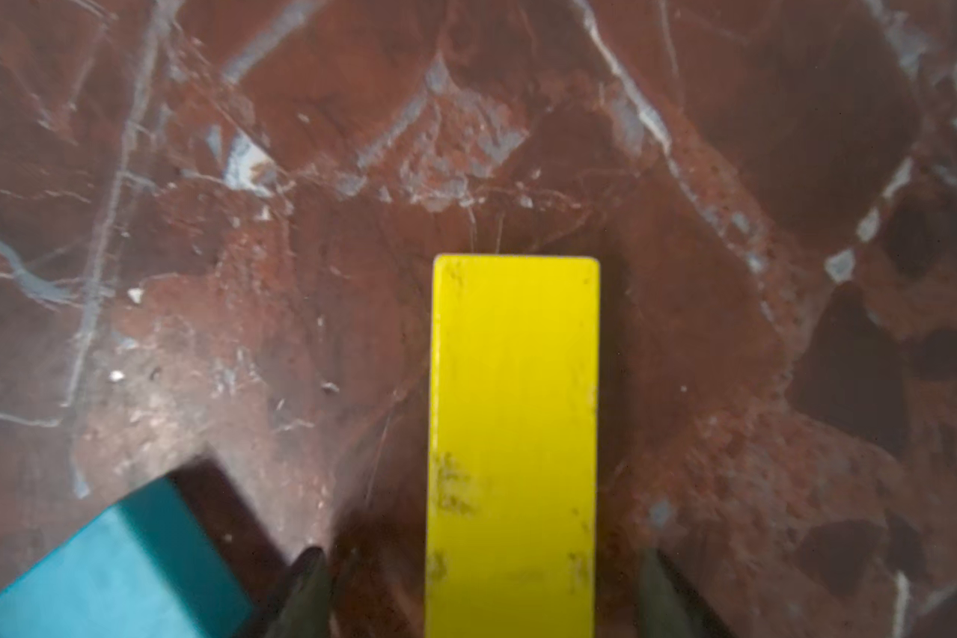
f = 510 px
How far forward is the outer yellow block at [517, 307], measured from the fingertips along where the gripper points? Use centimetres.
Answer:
1.4 cm.
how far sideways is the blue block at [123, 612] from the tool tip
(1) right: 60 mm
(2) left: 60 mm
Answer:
(2) left: 60 mm
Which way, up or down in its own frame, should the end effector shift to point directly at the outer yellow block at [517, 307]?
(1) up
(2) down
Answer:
(1) up
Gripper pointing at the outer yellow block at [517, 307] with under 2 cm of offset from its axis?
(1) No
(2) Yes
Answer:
(1) No
